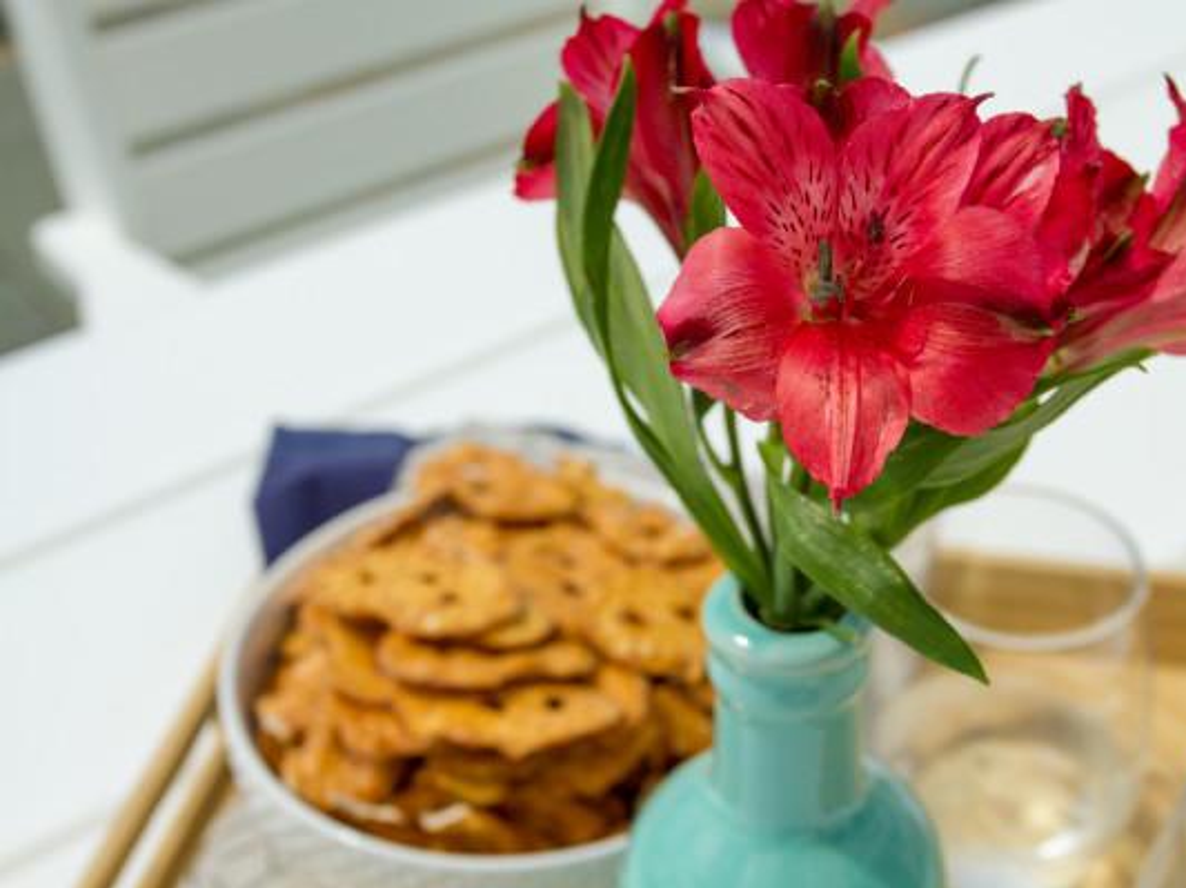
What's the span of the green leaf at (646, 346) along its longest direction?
4.4 in
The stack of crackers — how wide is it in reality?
5.1 in
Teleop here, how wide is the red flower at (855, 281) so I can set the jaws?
2.7 in
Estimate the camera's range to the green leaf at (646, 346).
18.9 in
